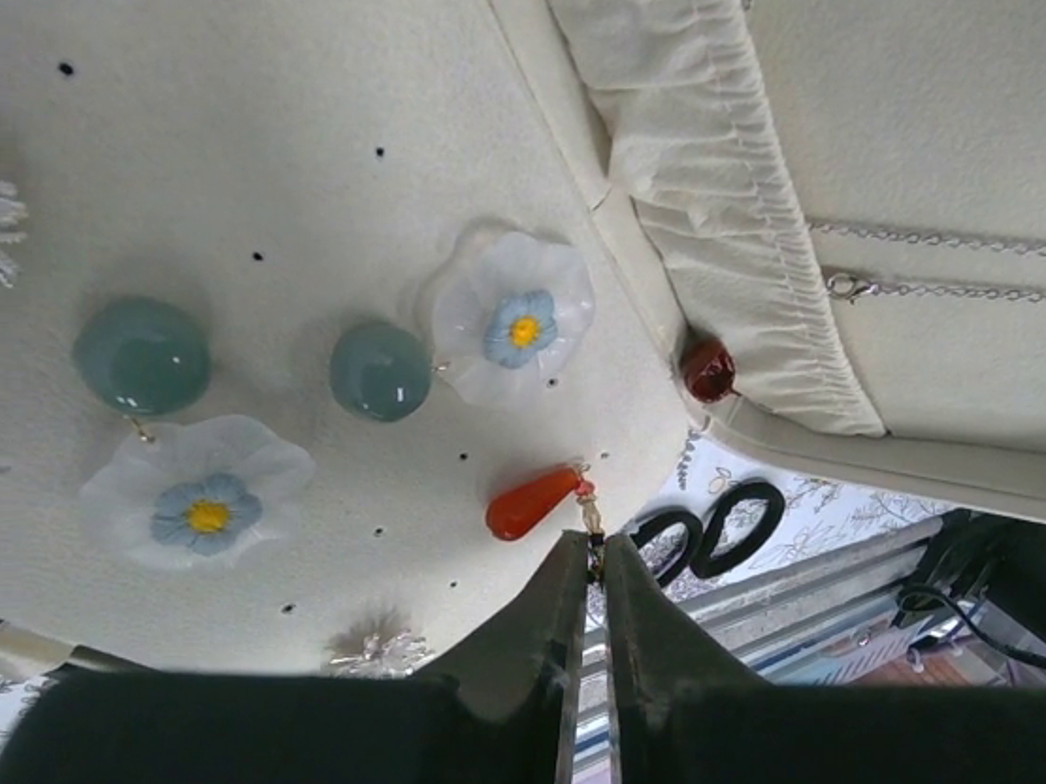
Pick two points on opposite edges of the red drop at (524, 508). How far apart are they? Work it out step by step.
Real size ~ 2.1 cm
Endpoints: (488, 527), (581, 481)
Size in the image = sqrt((581 - 488)**2 + (527 - 481)**2) = 104 px
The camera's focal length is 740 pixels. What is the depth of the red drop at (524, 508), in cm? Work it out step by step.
Distance from the camera = focal length * real size / size in the image = 740 * 2.1 / 104 = 14.9 cm
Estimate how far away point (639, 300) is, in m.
0.137
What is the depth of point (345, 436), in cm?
11.4
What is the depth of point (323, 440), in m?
0.112
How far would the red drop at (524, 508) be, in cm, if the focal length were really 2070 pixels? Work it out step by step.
Distance from the camera = focal length * real size / size in the image = 2070 * 2.1 / 104 = 41.8 cm
